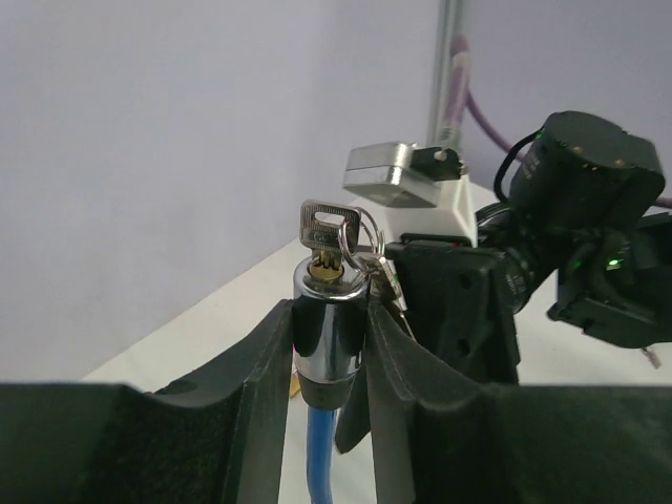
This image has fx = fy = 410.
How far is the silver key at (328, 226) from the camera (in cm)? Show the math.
Physical span ~ 1.7 cm
Edges: (301, 223), (358, 231)
Apparent span = sqrt((358 - 301)**2 + (231 - 223)**2) = 58 px
Distance from the camera = focal length * physical span / apparent span = 410 * 1.7 / 58 = 12.0 cm
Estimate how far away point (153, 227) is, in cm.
54.6
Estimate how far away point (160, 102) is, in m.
0.471
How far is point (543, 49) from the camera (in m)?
0.677
